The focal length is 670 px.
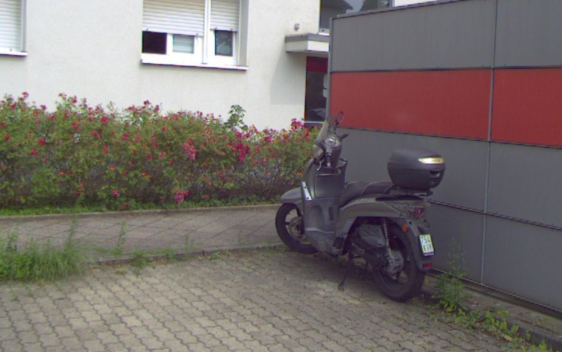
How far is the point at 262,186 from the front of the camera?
10.1 metres

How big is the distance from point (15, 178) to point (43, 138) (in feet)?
3.03

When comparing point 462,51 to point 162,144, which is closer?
point 462,51

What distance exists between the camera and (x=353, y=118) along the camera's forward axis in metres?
6.72

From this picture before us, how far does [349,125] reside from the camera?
6.76 meters

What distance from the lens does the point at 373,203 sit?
17.3 feet

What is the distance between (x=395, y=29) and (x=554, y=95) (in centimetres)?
181

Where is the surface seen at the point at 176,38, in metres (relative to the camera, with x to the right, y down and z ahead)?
(-1.67, -2.11, 10.64)

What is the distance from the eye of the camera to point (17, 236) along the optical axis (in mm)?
6814

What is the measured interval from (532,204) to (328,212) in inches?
74.9

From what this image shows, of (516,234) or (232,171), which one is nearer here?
(516,234)

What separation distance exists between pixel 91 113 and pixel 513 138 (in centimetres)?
532

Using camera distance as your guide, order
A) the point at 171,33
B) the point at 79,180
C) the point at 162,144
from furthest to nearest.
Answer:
the point at 171,33 → the point at 162,144 → the point at 79,180

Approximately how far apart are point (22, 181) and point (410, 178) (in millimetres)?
6251

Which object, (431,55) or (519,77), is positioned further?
(431,55)

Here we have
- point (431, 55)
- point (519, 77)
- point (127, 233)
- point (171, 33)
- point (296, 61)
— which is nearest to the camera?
point (519, 77)

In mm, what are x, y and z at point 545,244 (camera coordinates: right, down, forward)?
(1855, 457, 4751)

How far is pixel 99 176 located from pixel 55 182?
1.78ft

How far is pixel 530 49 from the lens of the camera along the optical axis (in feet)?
16.0

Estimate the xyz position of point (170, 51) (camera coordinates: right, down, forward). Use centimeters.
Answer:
(-174, -189, 1053)

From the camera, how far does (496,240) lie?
16.9 feet

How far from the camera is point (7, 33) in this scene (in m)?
9.26

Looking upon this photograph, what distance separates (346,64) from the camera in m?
6.77
